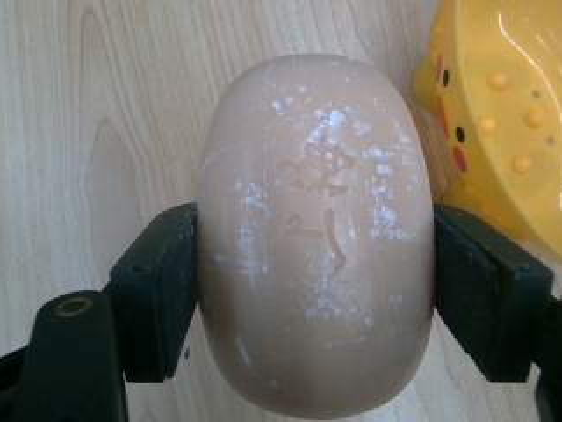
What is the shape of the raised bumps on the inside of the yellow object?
Small and round
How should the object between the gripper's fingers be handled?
It should be gripped firmly but gently on both sides, as its smooth surface may be slippery.
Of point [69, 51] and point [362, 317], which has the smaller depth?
Point [362, 317] is closer.
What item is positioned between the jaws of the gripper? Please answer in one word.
Soap
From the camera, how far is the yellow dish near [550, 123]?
Roughly 147 millimetres.
